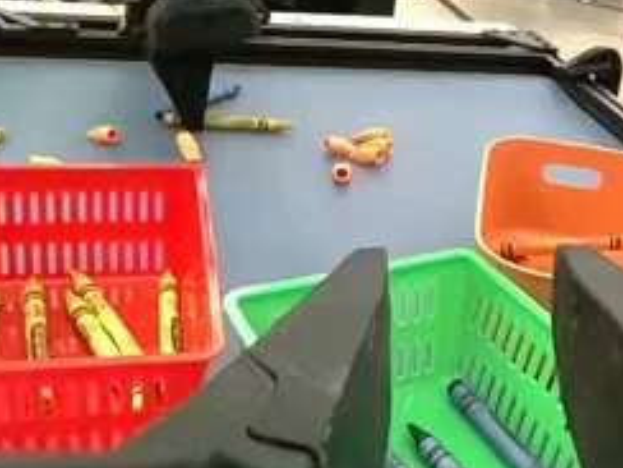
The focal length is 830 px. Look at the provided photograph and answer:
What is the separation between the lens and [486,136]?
625mm

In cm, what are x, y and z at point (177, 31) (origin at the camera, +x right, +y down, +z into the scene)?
(-7.6, -11.7, 48.0)

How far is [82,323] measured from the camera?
0.366m

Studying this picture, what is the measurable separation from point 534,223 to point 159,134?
26.6cm

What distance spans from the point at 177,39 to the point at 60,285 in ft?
0.532

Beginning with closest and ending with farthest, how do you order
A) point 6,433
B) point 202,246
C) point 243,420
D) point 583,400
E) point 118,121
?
point 243,420, point 583,400, point 6,433, point 202,246, point 118,121

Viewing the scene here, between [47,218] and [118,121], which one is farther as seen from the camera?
[118,121]

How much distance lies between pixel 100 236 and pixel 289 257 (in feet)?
0.328

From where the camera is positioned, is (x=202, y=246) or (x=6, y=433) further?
(x=202, y=246)

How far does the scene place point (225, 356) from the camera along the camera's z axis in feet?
1.003

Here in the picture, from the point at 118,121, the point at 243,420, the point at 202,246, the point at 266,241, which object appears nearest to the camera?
the point at 243,420

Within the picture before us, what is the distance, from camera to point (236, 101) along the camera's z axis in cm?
66.0

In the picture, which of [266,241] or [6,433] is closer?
[6,433]

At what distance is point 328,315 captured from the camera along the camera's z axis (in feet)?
0.277

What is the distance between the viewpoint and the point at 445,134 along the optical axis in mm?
624

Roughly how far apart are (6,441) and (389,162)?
0.344 metres

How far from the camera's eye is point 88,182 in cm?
39.8

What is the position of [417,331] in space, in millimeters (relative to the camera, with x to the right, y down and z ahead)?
(45, 40, 346)

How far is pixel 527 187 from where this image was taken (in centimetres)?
47.0

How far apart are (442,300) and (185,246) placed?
126 millimetres

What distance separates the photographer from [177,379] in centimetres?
28.2

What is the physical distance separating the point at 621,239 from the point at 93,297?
0.282 meters

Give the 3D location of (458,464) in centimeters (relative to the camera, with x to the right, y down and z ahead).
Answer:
(5.4, 8.3, 30.6)
